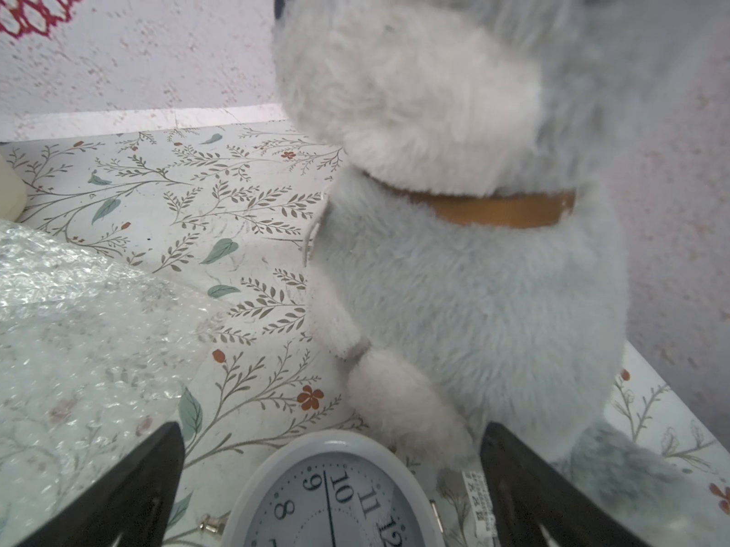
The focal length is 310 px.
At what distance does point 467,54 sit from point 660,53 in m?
0.032

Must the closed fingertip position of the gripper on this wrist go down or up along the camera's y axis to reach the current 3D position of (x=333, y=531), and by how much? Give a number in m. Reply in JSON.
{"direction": "down", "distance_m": 0.043}

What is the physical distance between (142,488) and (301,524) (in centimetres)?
6.7

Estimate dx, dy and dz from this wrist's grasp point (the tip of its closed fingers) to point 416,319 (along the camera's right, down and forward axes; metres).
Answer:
(0.028, -0.033, 0.020)

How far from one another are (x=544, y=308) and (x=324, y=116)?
0.300 ft

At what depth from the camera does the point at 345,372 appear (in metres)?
0.196

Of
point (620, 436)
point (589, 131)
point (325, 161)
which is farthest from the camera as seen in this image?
point (325, 161)

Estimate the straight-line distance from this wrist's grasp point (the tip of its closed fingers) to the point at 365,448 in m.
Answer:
0.041

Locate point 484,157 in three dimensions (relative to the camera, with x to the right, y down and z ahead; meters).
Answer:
(0.027, -0.025, 0.074)

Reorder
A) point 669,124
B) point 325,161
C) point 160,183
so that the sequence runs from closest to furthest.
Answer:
point 669,124 → point 160,183 → point 325,161

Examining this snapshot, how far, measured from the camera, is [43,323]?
18.1cm

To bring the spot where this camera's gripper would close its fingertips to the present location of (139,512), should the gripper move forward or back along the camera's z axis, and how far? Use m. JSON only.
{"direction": "back", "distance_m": 0.022}

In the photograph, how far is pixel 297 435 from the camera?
0.559 feet

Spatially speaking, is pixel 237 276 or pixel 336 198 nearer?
pixel 336 198

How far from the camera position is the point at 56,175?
0.871 ft

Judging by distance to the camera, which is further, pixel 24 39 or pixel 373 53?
pixel 24 39

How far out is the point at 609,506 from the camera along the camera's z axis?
0.426 feet

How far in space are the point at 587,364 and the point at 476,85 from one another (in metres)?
0.099

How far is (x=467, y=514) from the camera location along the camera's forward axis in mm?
160

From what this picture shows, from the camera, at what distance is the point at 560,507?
0.070 meters

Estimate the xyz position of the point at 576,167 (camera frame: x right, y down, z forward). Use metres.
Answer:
(0.049, -0.023, 0.077)

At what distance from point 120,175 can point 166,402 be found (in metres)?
0.233

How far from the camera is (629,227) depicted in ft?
0.859

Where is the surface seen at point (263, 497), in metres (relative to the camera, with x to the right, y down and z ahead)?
(-0.040, 0.081, 0.116)

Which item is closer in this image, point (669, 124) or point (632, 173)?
point (669, 124)

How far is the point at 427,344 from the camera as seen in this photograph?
0.119 meters

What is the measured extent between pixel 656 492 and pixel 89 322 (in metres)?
0.301
